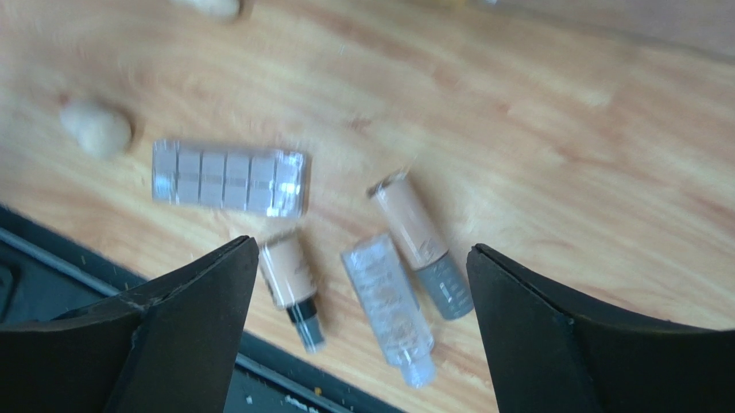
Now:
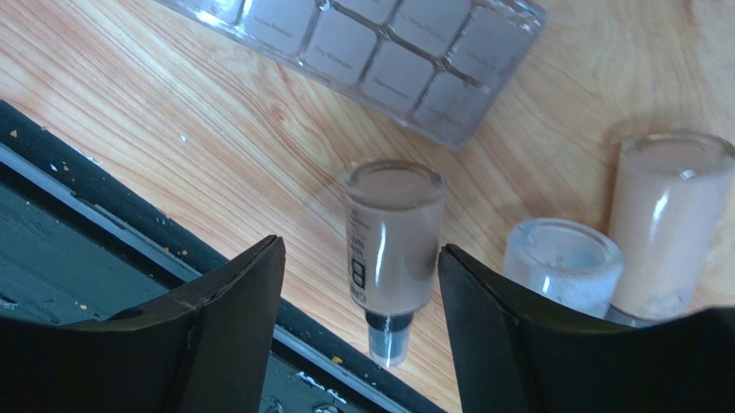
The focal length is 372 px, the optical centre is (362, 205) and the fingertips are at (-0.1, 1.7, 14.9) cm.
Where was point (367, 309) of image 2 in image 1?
[282, 306]
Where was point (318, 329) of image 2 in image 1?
[296, 365]
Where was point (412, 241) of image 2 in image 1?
[286, 259]
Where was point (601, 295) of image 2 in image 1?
[378, 256]
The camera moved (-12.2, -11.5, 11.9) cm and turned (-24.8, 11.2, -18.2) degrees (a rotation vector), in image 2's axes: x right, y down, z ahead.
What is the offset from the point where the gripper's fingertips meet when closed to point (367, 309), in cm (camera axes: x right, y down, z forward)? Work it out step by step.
Same point in image 1: (282, 306)
Lens distortion: small
Corrected for the turn = (282, 306) rotated by (24.8, -11.2, 18.2) degrees = (199, 101)
Parallax in y = 101 - 309 = -208 px
Pixels from centre = 101 - 205 = -104 px
Depth = (focal length × move down - pixels from centre × move ahead) / parallax = (372 × (-11.5) - (-104) × 11.9) / (-208) = (-4278 - (-1237.6)) / (-208) = -3040.4 / (-208) = 14.6 cm
Right of the camera = (x - centre x) × depth / focal length = (367 - 362) × 14.6 / 372 = 0.2 cm
Down from the camera = (y - centre y) × depth / focal length = (309 - 205) × 14.6 / 372 = 4.1 cm
Offset = (right, down, depth) - fingertips = (0.2, 4.1, 14.6) - (-0.1, 1.7, 14.9) = (0.3, 2.4, -0.3) cm
Between the fingers? maybe
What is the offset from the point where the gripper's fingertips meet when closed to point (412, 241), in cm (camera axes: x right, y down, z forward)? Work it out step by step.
Same point in image 1: (286, 259)
Lens distortion: small
Corrected for the turn = (286, 259) rotated by (24.8, -11.2, 18.2) degrees = (213, 52)
Parallax in x = 213 - 412 = -199 px
Pixels from centre = 213 - 362 = -149 px
Depth = (focal length × move right - pixels from centre × move ahead) / parallax = (372 × (-12.2) - (-149) × 11.9) / (-199) = (-4538.4 - (-1773.1)) / (-199) = -2765.3 / (-199) = 13.9 cm
Right of the camera = (x - centre x) × depth / focal length = (412 - 362) × 13.9 / 372 = 1.9 cm
Down from the camera = (y - centre y) × depth / focal length = (241 - 205) × 13.9 / 372 = 1.3 cm
Offset = (right, down, depth) - fingertips = (1.9, 1.3, 13.9) - (-0.1, 1.7, 14.9) = (2.0, -0.4, -1.0) cm
Between the fingers? yes
